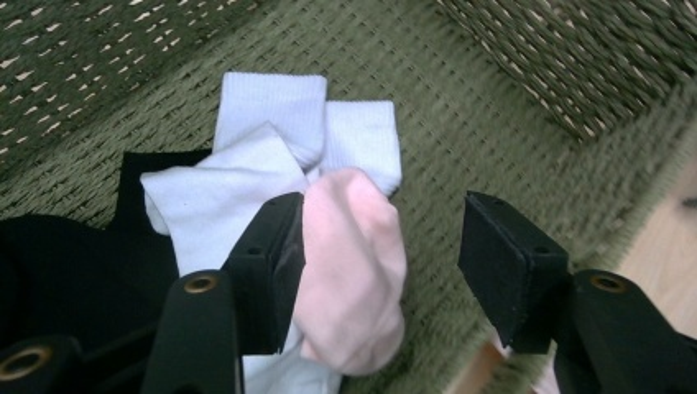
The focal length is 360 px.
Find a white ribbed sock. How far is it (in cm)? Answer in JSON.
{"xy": [362, 145], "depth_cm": 24.1}
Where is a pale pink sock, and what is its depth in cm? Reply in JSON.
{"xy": [349, 320], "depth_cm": 17.6}
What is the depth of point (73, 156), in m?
0.218
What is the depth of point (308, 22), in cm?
26.7
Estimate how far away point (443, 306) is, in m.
0.230
